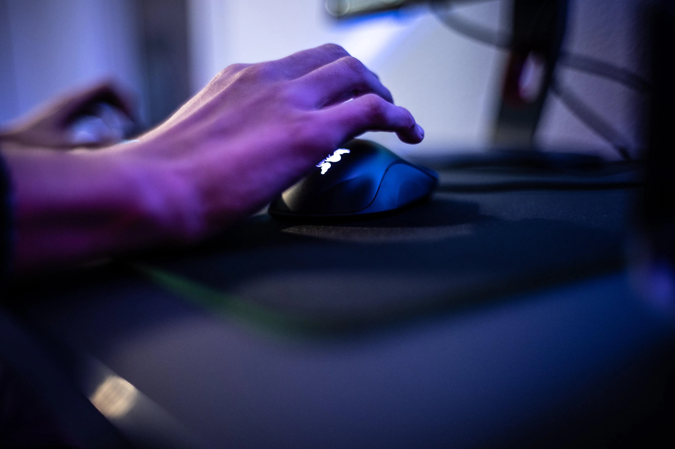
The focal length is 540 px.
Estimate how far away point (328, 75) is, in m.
0.393
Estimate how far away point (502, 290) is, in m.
0.233
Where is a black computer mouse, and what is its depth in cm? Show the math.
Pixel: (356, 183)
Edge pixels: (272, 201), (432, 170)
Span in the image = sqrt((432 - 272)^2 + (201 - 170)^2) = 163 px
True span ≈ 11.3 cm
Distance from the camera = focal length * true span / span in the image = 540 * 11.3 / 163 = 37.4 cm
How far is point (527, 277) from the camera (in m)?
0.240
